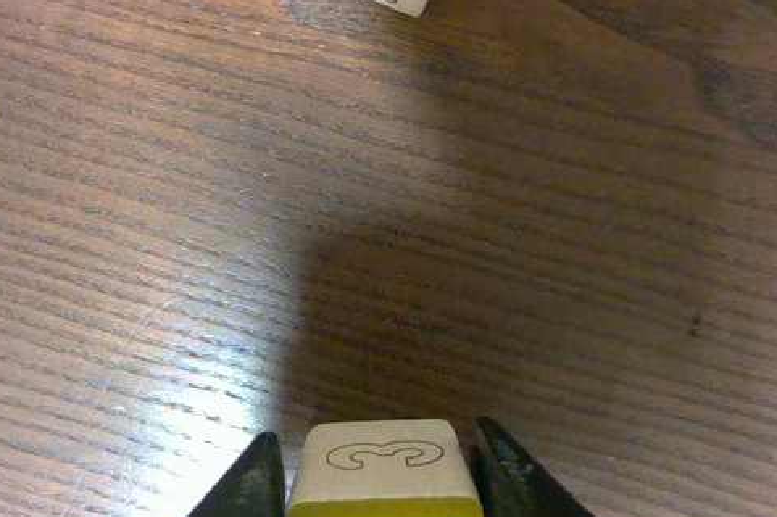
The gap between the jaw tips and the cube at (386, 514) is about two centimetres.
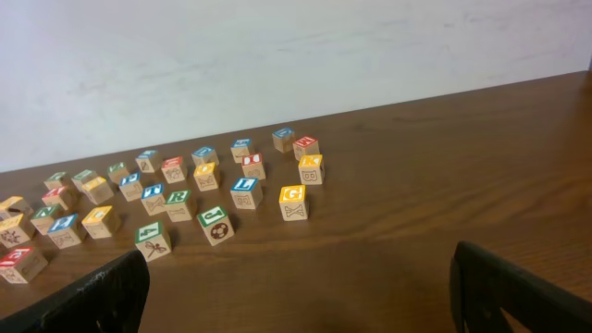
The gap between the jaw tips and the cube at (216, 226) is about twenty-seven centimetres.
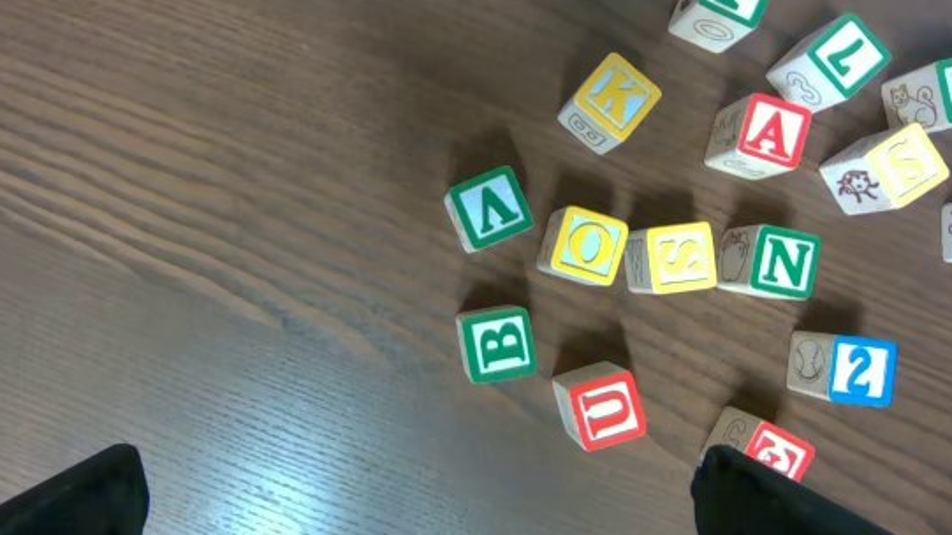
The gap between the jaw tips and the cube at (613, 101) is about twenty-two centimetres.
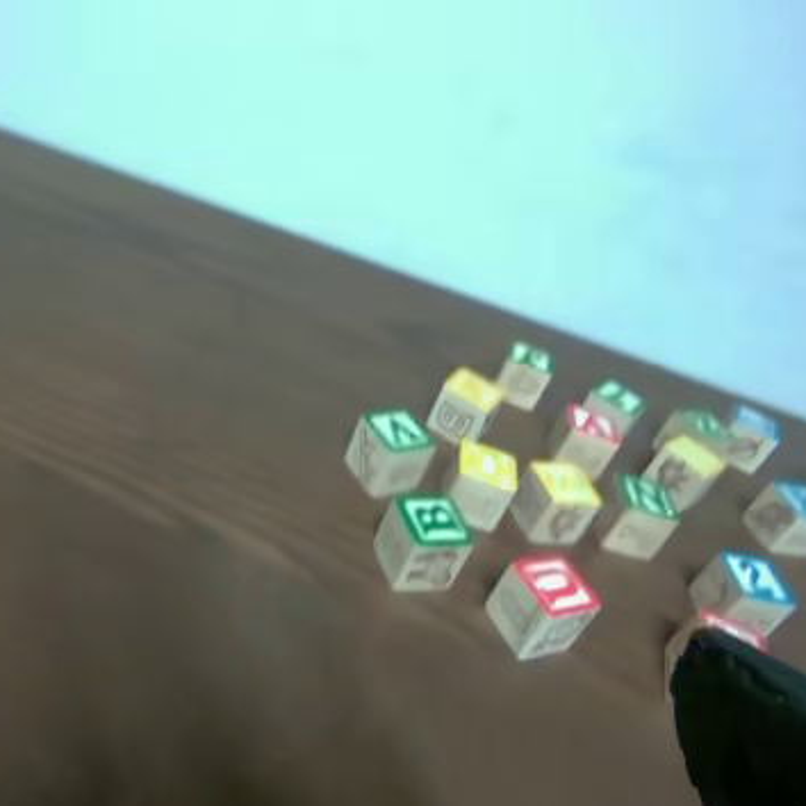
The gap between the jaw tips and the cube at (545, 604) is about twenty-three centimetres.
